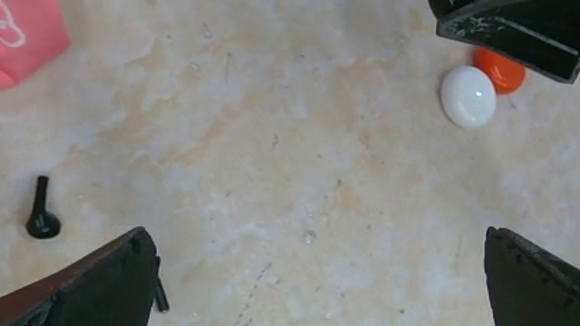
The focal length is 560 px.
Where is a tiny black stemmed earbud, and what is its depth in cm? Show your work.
Pixel: (37, 218)
Opposite edges: (42, 175), (42, 238)
Apparent size = 238 − 175 = 63 px
Physical size ≈ 3.2 cm
Depth = focal length × physical size / apparent size = 560 × 3.2 / 63 = 28.4 cm
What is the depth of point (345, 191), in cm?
38.3
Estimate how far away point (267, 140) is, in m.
0.358
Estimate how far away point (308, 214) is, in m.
0.366
